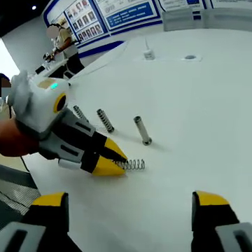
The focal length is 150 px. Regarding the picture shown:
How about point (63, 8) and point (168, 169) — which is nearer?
point (168, 169)

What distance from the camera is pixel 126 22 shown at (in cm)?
218.7

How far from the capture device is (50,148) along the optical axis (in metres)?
0.175

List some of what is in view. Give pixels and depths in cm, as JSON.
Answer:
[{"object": "pin", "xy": [143, 129], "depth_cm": 23.7}, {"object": "held spring", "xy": [134, 163], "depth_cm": 23.4}]

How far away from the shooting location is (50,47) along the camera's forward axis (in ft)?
12.432

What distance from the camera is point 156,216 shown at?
0.163m

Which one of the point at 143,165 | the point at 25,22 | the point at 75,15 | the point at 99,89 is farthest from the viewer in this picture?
the point at 25,22

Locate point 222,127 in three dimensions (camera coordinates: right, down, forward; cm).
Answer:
(16.6, 0.3, 21.5)

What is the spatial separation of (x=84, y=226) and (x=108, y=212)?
0.049 m

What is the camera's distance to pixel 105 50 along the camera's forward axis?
10.062 ft

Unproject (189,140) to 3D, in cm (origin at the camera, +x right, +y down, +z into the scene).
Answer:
(10.6, 2.5, 22.6)

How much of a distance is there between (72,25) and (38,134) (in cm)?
399.8

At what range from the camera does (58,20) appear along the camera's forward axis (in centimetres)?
305.5

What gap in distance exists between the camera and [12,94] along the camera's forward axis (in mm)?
123

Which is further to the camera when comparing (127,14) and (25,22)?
(25,22)

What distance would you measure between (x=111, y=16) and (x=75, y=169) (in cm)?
297.4

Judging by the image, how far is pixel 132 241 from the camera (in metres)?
0.147

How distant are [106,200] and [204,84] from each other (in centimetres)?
33.4
